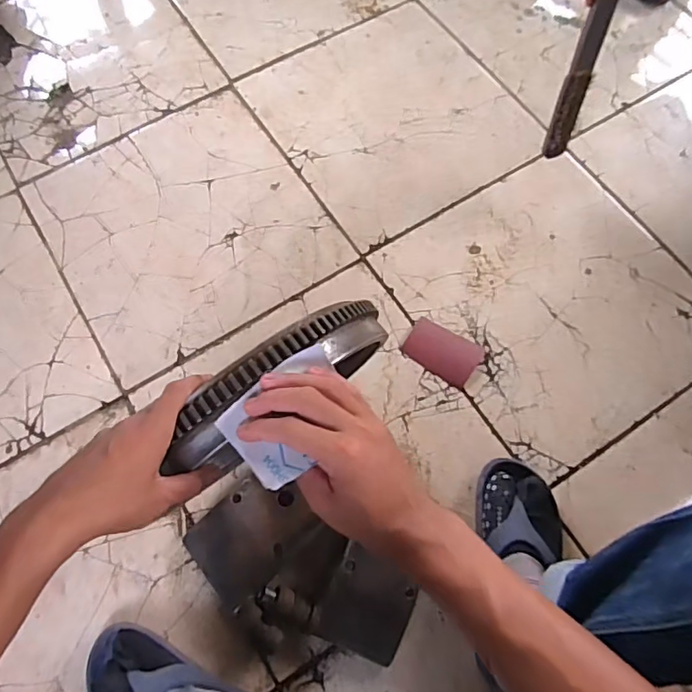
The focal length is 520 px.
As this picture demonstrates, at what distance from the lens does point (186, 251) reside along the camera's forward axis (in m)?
0.771

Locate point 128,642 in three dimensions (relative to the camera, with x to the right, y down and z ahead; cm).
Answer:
(-24.6, 33.1, 56.3)

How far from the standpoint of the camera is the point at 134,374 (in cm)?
70.1

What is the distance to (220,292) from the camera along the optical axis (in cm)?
75.4

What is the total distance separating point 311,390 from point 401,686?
45.2cm

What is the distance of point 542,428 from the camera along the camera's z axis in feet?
2.482

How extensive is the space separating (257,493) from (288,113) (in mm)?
624

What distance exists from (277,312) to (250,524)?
298mm

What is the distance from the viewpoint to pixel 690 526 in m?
0.450

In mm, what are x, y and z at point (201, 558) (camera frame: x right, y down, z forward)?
(-178, 257, 619)

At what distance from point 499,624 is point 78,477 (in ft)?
0.885

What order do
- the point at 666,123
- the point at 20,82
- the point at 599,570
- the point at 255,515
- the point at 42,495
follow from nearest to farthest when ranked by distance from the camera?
the point at 42,495
the point at 599,570
the point at 255,515
the point at 20,82
the point at 666,123

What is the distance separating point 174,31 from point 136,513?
0.908 meters

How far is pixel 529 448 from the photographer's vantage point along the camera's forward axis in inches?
29.38

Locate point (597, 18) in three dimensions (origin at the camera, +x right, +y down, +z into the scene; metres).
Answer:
(0.337, -0.450, 0.756)

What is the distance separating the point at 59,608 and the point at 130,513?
1.302 feet

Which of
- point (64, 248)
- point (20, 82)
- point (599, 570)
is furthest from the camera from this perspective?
point (20, 82)

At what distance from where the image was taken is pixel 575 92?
780 mm

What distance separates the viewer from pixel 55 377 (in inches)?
27.08

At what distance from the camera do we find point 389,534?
0.349 meters

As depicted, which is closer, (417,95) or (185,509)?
(185,509)

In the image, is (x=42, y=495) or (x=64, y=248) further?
(x=64, y=248)

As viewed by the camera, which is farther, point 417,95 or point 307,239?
point 417,95
